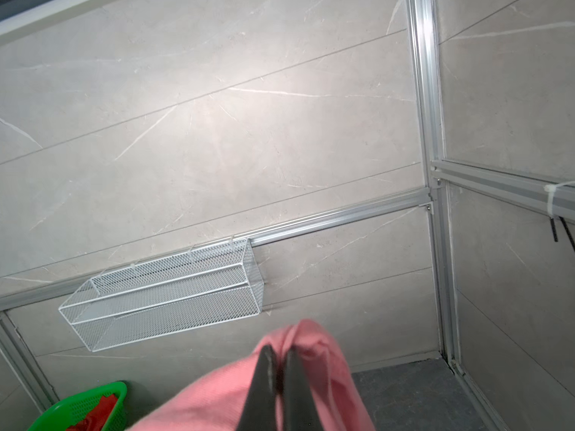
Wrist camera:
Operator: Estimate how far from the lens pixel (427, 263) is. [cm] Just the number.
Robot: 64.6
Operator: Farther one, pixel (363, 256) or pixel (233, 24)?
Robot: pixel (363, 256)
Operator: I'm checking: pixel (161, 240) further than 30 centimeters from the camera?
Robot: Yes.
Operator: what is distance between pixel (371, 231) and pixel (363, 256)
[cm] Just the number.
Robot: 6.4
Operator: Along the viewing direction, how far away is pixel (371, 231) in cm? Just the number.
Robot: 62.5
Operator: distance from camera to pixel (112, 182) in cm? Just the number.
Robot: 59.0
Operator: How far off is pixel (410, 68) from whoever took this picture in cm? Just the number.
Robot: 51.6
